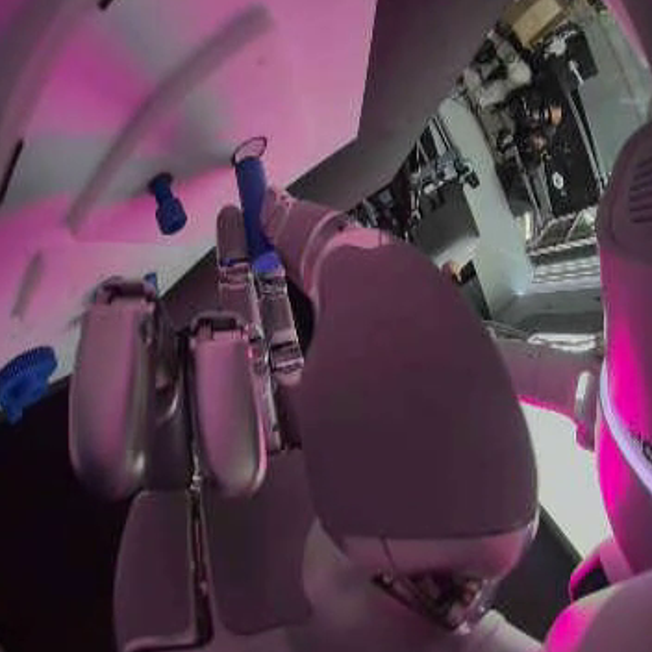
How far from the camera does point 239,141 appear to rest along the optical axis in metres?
0.111

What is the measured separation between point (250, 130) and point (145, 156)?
2.19 inches

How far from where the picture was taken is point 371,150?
276 millimetres

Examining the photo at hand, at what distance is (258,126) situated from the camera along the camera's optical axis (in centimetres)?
11.1

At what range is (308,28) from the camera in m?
0.071

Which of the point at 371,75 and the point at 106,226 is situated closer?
the point at 106,226

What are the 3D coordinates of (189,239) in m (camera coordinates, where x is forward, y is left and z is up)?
(0.176, 0.109, 0.053)

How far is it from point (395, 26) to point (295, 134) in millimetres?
82

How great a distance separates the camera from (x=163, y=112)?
0.212ft

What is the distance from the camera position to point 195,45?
0.170 ft

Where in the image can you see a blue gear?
(23, 380)

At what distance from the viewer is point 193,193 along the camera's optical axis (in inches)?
4.79

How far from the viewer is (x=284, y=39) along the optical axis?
7.1cm

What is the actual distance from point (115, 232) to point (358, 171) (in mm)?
308

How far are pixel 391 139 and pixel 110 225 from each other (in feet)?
1.027

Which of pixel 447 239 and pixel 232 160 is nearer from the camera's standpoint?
pixel 232 160

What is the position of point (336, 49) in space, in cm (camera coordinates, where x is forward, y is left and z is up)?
(9.0, -0.5, 10.7)

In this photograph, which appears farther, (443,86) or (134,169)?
(443,86)
